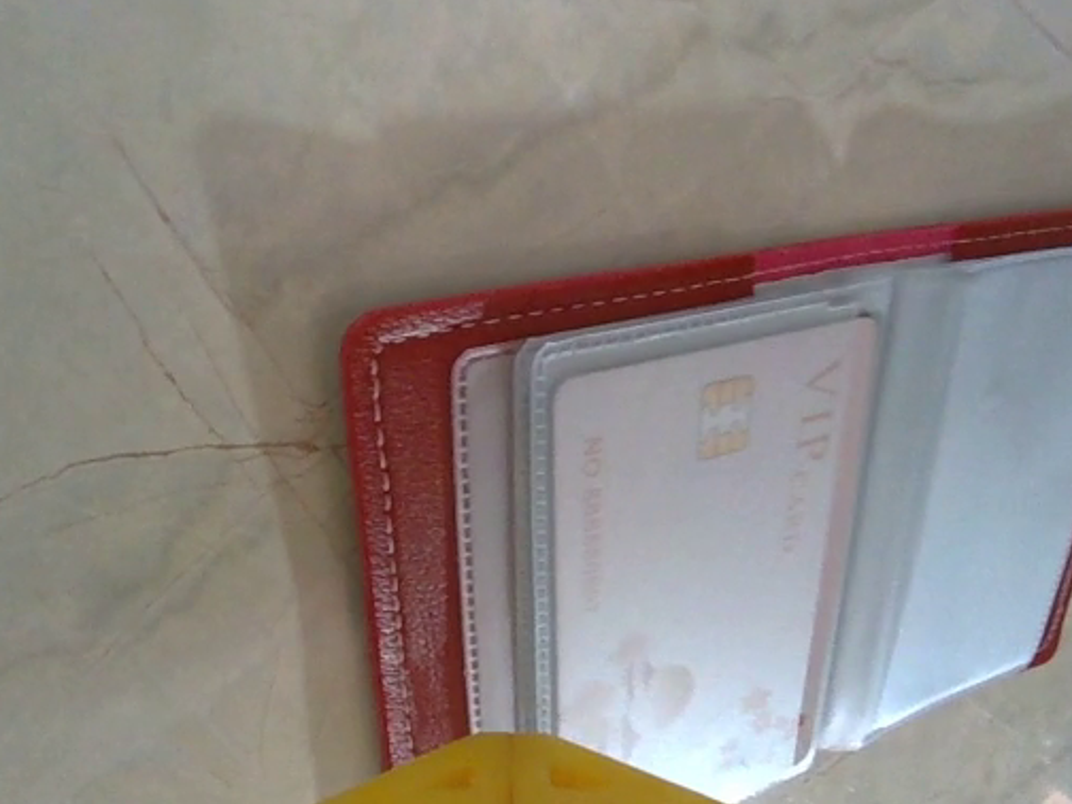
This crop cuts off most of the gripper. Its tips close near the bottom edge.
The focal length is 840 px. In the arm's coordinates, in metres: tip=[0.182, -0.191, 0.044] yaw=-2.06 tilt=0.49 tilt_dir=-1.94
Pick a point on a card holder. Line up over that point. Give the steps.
Card holder: at (394, 590)
Spot straight below the gripper: (427, 664)
Error right in the picture ≈ -0.004 m
Error up in the picture ≈ 0.012 m
Picture right, in the arm's axes = (cos(yaw), sin(yaw)) = (cos(-2.06), sin(-2.06)) = (-0.470, -0.883)
Picture up, in the arm's axes = (-sin(yaw), cos(yaw)) = (0.883, -0.470)
Move = error right × picture right + error up × picture up = -0.004 × (-0.470, -0.883) + 0.012 × (0.883, -0.470) = (0.012, -0.002) m
New position = tip + move = (0.182, -0.191) + (0.012, -0.002) = (0.194, -0.193) m
Length of the move = √(0.012² + (-0.002)²) = 0.012 m
Lined up to begin with (within 0.02 m)? 0.012 < 0.02, so yes
